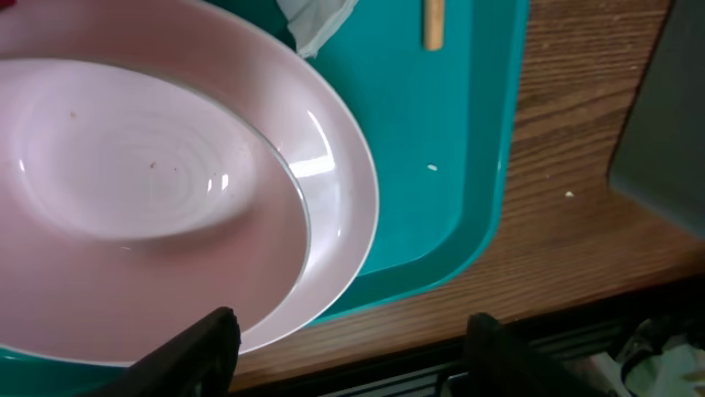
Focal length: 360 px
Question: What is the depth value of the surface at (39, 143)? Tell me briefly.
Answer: 12.8 centimeters from the camera.

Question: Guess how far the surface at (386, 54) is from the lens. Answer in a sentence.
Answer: The depth is 14.3 centimeters.

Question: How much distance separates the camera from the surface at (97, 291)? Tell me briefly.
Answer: 14.6 centimeters or so.

